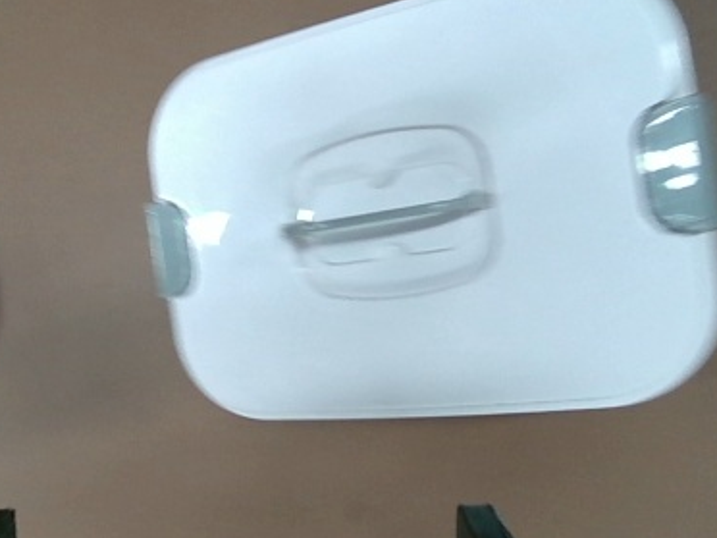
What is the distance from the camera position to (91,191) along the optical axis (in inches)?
28.36

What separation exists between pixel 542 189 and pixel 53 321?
1.812 ft

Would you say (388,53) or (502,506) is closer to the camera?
(388,53)

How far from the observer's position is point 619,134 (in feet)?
1.281

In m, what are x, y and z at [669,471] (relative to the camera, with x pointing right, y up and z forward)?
(0.217, -0.142, 0.547)

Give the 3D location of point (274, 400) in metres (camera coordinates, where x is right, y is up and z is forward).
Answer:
(-0.055, -0.085, 0.482)

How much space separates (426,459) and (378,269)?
0.748 feet

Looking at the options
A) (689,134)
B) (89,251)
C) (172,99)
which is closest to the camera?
(689,134)

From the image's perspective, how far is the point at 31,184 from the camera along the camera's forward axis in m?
0.750

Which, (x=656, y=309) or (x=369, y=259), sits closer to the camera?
(x=656, y=309)

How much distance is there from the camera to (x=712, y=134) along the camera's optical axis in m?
0.382

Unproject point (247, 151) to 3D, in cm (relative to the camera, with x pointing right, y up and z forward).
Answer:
(-7.1, 7.5, 47.1)

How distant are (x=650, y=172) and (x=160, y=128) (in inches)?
11.84

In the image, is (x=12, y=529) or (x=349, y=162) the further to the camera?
(x=349, y=162)

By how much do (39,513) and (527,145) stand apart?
668mm

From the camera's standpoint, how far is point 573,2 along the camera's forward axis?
0.392 m

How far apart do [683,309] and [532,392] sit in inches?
3.46

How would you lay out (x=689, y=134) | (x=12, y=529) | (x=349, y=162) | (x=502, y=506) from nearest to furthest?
1. (x=12, y=529)
2. (x=689, y=134)
3. (x=349, y=162)
4. (x=502, y=506)

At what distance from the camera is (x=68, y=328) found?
0.749 meters

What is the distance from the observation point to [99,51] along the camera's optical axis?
27.62 inches

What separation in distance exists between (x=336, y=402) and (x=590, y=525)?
0.235m

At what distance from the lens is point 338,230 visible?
454mm

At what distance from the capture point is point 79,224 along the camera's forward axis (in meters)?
0.729
